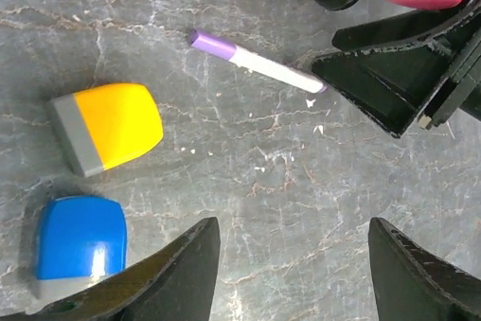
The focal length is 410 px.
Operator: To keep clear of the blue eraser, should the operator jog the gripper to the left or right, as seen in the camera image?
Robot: right
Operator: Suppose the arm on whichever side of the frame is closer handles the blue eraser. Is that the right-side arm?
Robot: no
